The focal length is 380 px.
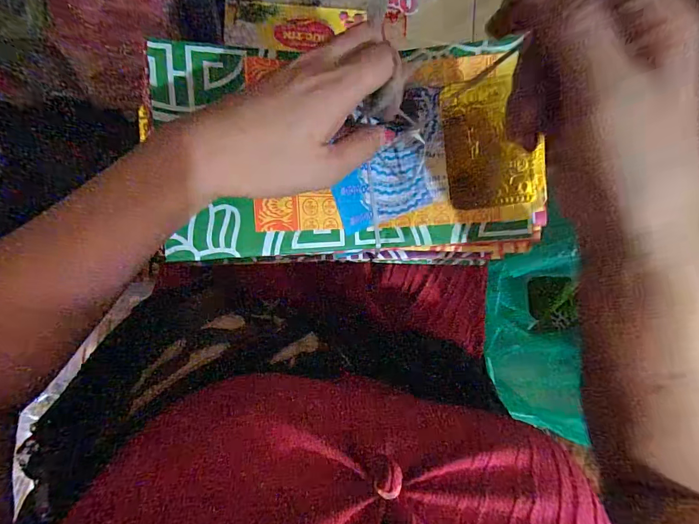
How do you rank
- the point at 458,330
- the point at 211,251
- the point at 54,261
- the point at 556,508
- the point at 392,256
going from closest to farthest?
the point at 556,508 → the point at 211,251 → the point at 392,256 → the point at 458,330 → the point at 54,261

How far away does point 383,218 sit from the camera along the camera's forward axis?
29.5 centimetres

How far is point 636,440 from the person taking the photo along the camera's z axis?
24.1 cm

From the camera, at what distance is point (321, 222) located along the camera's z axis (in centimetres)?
28.0

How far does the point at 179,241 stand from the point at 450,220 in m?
0.195

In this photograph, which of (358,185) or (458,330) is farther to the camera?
(458,330)

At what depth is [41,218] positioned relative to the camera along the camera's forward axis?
61.1cm

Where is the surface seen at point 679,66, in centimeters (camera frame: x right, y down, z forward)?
(12.3, -7.3, 14.1)

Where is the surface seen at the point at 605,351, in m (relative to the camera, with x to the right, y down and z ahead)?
(0.157, 0.055, 0.232)

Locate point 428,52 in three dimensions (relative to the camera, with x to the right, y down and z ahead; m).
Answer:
(0.059, -0.158, 0.284)

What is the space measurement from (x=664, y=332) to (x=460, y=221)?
0.140 metres

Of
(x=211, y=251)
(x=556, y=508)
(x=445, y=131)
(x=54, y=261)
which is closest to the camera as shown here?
(x=556, y=508)

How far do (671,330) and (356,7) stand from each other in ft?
1.846

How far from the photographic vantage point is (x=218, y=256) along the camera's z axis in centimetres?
26.1

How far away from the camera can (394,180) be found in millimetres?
292

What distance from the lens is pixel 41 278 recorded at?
0.632 meters

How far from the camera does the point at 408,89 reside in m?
0.285

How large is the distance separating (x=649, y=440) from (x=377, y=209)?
23.1 cm

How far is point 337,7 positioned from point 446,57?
0.354 metres

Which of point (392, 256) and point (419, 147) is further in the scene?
point (392, 256)

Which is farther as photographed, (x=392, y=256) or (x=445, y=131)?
(x=392, y=256)

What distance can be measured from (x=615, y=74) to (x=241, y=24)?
537 millimetres

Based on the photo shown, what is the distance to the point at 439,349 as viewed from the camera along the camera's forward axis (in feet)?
1.217
